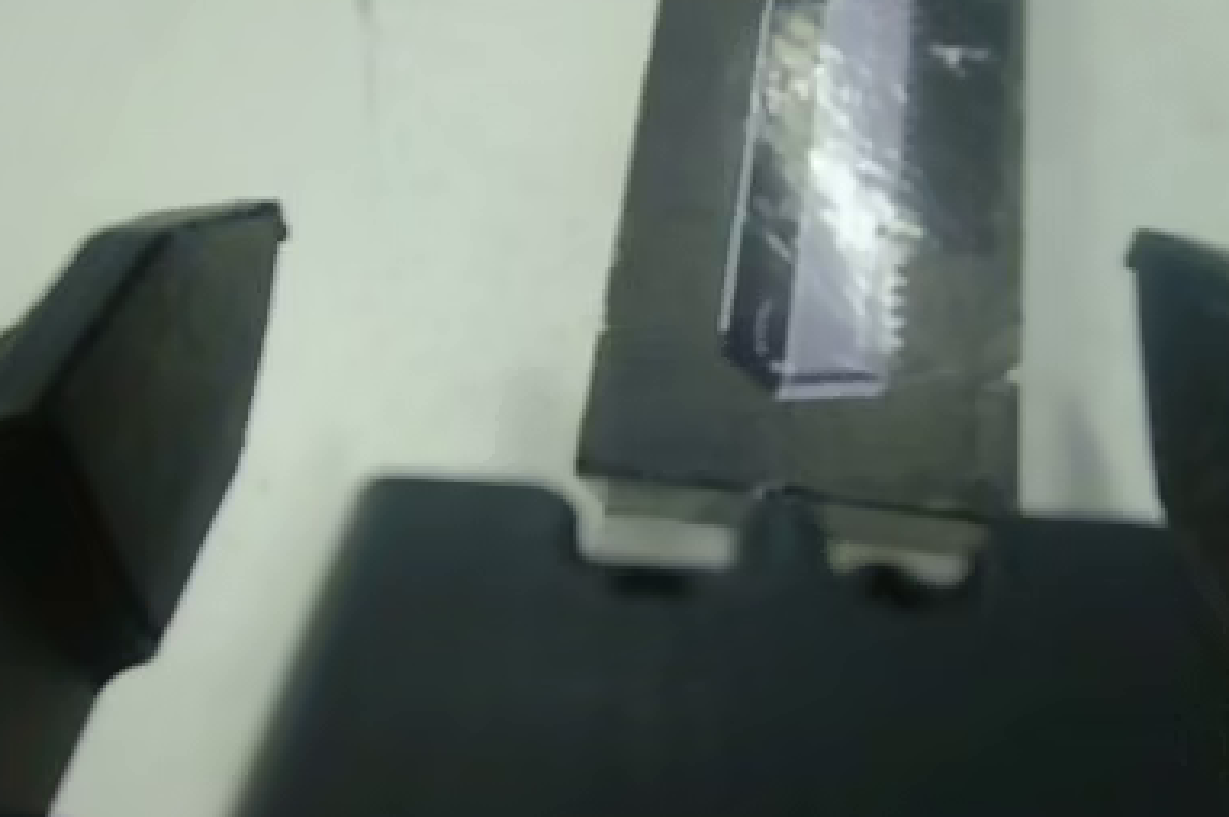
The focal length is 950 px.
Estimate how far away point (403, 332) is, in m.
0.151
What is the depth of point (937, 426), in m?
0.110
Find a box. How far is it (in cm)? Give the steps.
Location: (809, 336)
Edge pixels: (632, 170), (1021, 180)
Size in pixels = sqrt((1021 - 632)**2 + (180 - 170)**2) = 389 px
True size ~ 5.0 cm
Distance from the camera = focal length * true size / size in pixels = 950 * 5.0 / 389 = 12.2 cm
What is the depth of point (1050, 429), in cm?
13.5
